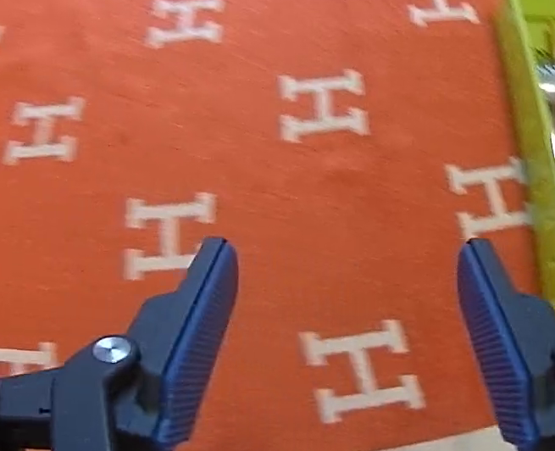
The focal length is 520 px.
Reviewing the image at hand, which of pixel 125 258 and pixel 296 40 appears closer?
pixel 125 258

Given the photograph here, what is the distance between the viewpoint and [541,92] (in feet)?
0.778

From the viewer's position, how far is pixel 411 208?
0.271 metres

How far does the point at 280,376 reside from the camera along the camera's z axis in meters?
0.244

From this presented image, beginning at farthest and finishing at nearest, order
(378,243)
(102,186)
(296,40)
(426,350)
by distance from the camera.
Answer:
(296,40)
(102,186)
(378,243)
(426,350)

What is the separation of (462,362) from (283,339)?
0.286 feet

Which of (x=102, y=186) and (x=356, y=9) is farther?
(x=356, y=9)

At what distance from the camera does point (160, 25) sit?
0.328 metres

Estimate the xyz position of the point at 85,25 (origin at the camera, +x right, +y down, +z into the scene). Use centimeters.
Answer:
(-14.1, -13.3, 33.3)

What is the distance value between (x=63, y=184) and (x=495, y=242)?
0.243m

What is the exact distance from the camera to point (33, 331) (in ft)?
0.845

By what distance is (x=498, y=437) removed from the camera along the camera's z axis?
0.223 m

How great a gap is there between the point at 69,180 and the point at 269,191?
0.119 m

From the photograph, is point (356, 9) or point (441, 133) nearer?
point (441, 133)

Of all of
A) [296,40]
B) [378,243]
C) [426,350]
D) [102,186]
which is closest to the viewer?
[426,350]

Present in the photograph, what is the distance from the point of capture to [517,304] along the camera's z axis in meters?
0.089

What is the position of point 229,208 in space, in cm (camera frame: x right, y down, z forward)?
(-2.6, -0.9, 27.8)

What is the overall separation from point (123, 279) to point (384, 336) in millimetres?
135

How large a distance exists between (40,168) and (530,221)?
0.932ft

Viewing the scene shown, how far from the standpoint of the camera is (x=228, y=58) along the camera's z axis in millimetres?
313

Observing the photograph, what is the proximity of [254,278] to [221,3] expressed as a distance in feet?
0.625

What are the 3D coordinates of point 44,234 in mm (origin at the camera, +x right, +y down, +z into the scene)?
(-133, 11, 278)

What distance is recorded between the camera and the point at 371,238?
266mm
